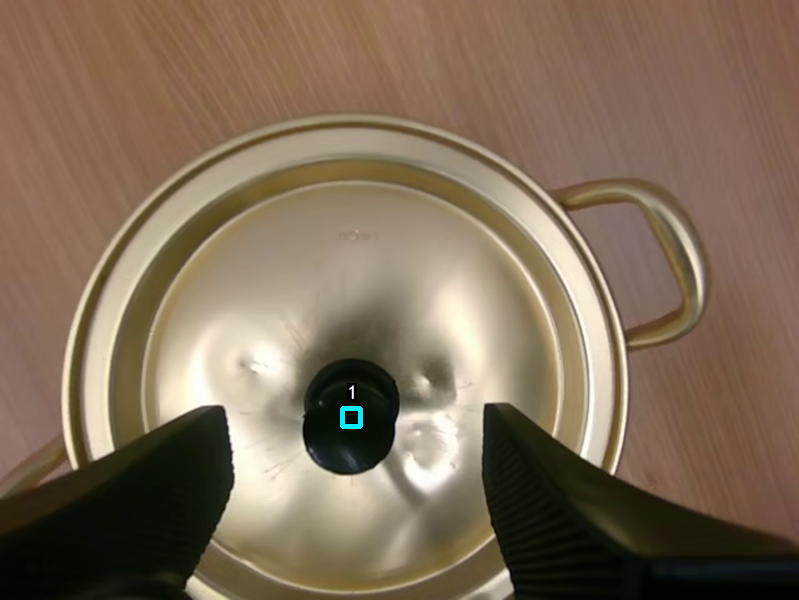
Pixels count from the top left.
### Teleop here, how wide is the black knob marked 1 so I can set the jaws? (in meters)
0.024 metres

